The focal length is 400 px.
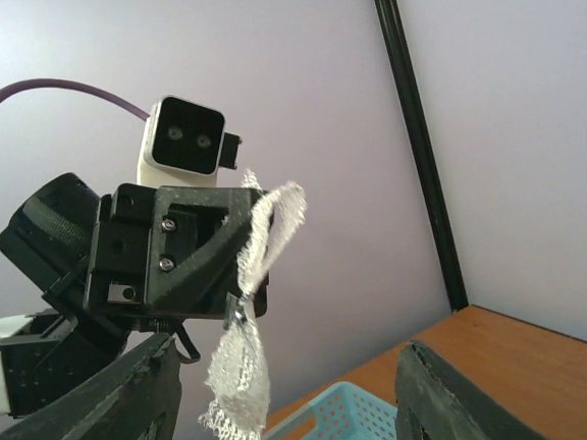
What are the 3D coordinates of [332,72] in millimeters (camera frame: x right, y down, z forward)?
(75, -280, 758)

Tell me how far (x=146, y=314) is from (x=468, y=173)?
27.89 inches

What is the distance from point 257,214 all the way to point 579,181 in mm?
610

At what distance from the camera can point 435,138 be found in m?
0.80

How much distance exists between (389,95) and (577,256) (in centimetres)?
44.0

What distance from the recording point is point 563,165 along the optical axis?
59.5cm

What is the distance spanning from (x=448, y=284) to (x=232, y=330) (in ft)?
2.79

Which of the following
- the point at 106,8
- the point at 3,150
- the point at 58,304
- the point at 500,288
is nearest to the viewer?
the point at 58,304

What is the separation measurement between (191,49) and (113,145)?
20.3 cm

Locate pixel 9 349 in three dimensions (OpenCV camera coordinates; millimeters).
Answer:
(-195, 89, 268)

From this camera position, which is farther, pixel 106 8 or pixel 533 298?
pixel 533 298

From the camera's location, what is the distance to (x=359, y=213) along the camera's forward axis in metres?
0.81

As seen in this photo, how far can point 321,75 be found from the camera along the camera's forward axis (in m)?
0.75

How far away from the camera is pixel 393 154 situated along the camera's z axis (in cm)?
82.8

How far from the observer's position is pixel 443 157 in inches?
31.61

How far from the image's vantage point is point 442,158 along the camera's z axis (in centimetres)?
80.7

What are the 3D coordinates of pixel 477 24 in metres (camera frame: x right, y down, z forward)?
(0.294, -0.311, 0.634)

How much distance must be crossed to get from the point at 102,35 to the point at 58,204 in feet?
1.48

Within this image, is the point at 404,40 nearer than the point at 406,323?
Yes

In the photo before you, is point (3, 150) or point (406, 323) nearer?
point (3, 150)

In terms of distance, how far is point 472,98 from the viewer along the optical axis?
69.2 cm

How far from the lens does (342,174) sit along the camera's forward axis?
0.79 metres

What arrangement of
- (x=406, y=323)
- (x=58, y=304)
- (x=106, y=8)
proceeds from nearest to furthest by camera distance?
(x=58, y=304) < (x=106, y=8) < (x=406, y=323)
